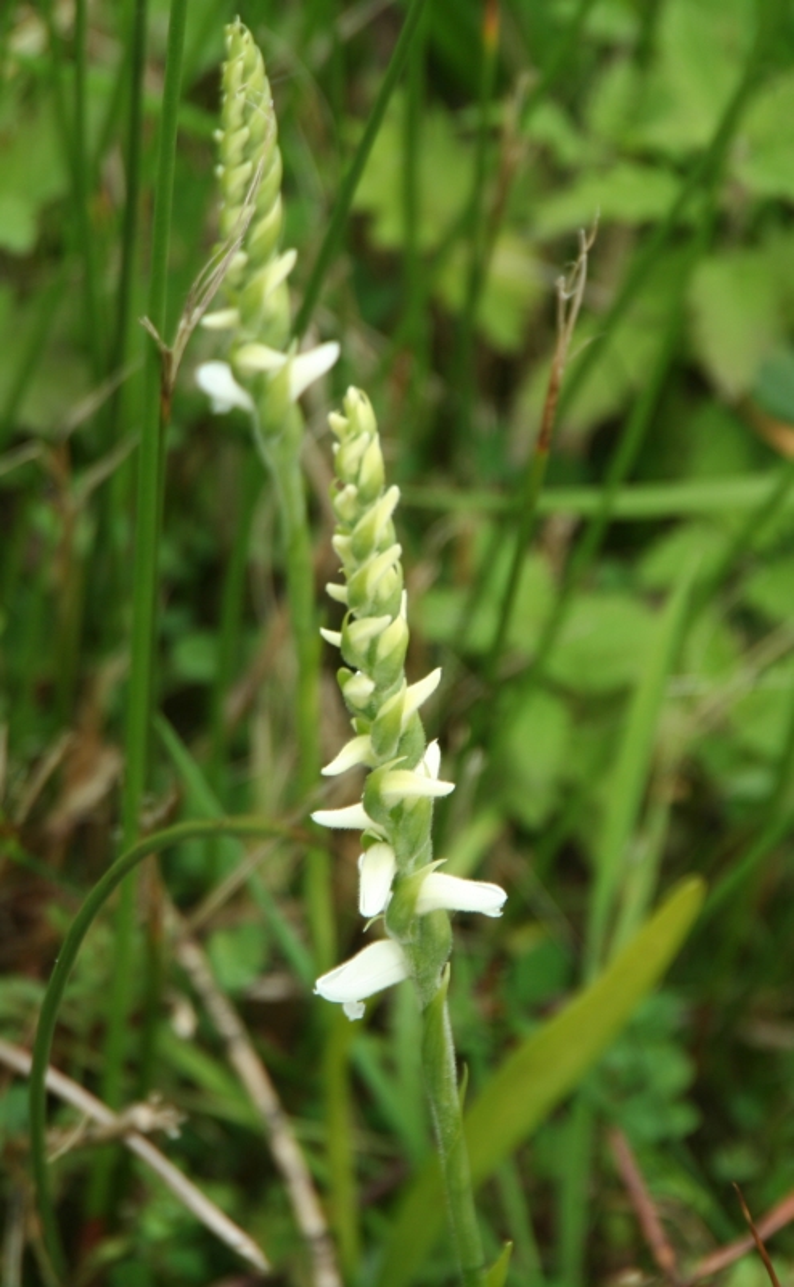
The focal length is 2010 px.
Checking: how far is the spiral flower arrangement at (384, 742) from my camera right now (cm)? Leave out the unit.
22.3

Could you estimate how far the broad green leaf at (736, 316) is from the camera (cm)? Leave out the unit.
43.8

Tell me how far into the scene the flower lip at (364, 975) sits, measured from the camera. I need it in cm. Leave out the unit.
23.0

the depth at the green leaf at (635, 761) (cm)? Leave out the unit.
34.0

Which of the green stem at (307, 777) and point (282, 700) is at the greater distance from the camera?
point (282, 700)

Is point (793, 259) more remote from the camera than point (761, 1106)?
yes

Any idea how far the green stem at (307, 777) is from point (761, 1106) (cm)? Leave out the unit.
12.9

The broad green leaf at (736, 316) and the green leaf at (635, 761): distance (cm)? Leave out the unit.
13.8

